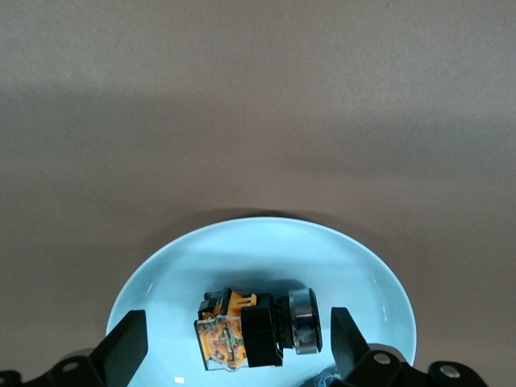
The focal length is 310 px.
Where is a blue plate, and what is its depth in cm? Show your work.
Position in the image: (250, 254)
Edge pixels: (115, 302), (409, 302)
Size in pixels = 409 - 115 = 294 px
Real size: about 16.7 cm
Distance from the camera = focal length * real size / size in pixels = 310 * 16.7 / 294 = 17.6 cm
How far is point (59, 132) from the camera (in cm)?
16.2
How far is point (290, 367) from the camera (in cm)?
21.0
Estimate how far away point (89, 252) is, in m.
0.18
